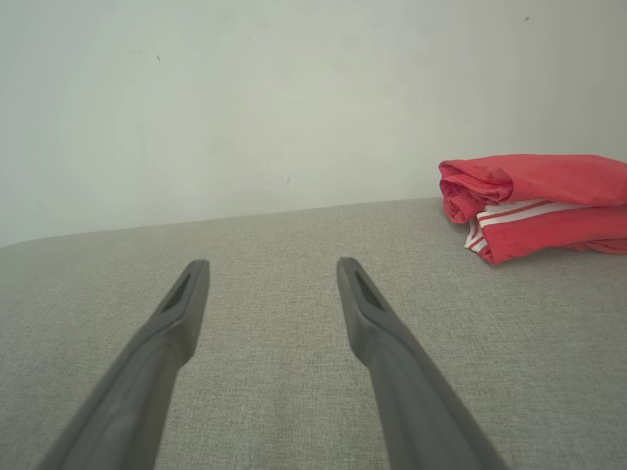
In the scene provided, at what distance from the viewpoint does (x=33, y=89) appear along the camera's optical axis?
573 mm

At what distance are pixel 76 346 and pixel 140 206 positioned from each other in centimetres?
47.7

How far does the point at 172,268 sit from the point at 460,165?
1.104ft

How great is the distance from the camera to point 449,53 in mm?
525

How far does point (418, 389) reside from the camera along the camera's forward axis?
6.5 cm

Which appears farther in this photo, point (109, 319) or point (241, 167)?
point (241, 167)

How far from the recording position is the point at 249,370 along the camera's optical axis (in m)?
0.208

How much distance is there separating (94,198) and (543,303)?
77.8 cm

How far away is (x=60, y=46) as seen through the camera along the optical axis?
540mm

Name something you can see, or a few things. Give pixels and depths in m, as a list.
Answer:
- garment (565, 202): 0.268 m

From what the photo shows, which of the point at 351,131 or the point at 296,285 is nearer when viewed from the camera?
the point at 296,285

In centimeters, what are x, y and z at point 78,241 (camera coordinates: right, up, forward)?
(-37.2, -0.8, 47.1)

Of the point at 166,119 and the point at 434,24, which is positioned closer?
the point at 434,24

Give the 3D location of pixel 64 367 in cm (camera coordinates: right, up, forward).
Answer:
(-19.7, -10.5, 22.5)

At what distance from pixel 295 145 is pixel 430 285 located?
403mm

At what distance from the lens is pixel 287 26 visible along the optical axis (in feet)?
1.702

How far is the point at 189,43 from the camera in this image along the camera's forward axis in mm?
533

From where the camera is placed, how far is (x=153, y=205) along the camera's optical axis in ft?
2.156
